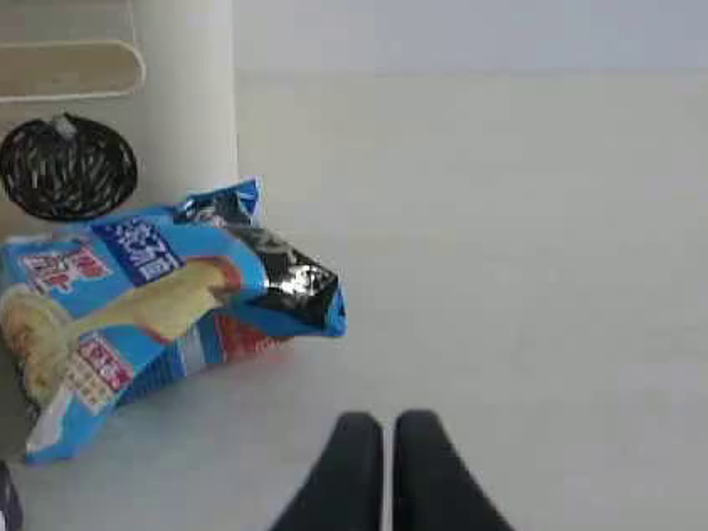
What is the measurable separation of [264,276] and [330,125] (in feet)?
0.899

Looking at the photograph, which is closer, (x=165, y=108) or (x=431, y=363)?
(x=431, y=363)

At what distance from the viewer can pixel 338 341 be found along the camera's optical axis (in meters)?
0.410

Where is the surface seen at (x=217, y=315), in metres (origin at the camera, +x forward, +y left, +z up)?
(0.363, 0.059, -0.021)

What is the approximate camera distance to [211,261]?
0.353 metres

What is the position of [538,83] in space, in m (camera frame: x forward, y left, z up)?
(0.660, -0.149, 0.147)

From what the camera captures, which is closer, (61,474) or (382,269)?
(61,474)

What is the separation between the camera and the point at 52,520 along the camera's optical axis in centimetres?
33.1

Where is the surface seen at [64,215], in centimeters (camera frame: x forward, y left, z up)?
(46.7, 15.9, 2.8)

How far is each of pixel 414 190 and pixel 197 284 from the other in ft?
0.718

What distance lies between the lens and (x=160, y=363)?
1.215 feet

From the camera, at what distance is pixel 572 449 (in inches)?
13.82

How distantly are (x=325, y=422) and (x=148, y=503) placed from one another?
3.11 inches

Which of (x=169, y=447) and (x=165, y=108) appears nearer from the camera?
(x=169, y=447)

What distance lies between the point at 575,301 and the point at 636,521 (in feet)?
0.448

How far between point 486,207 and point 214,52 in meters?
0.187

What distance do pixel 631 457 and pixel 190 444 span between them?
0.186m

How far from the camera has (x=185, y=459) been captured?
13.89 inches

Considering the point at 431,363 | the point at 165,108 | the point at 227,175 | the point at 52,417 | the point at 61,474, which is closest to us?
the point at 52,417

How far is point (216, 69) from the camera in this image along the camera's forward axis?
44.6cm

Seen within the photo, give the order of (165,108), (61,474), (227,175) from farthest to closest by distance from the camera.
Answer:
(227,175) > (165,108) > (61,474)

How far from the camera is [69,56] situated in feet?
1.400

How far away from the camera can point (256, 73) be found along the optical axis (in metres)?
0.675
